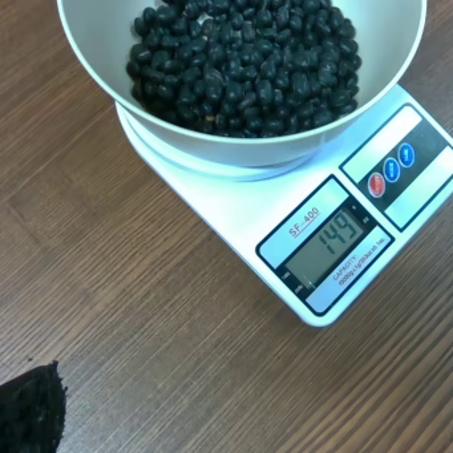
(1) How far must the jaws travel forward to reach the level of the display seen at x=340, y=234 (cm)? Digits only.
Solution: 16
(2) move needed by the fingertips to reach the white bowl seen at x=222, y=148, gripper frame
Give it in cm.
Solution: left by 2, up by 3 and forward by 11
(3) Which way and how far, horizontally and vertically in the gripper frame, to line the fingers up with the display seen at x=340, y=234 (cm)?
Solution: right by 4 and down by 4
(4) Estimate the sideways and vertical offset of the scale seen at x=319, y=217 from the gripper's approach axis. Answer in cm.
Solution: right by 3 and down by 3
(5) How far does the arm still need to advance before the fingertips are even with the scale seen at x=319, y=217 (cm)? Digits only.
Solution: 17
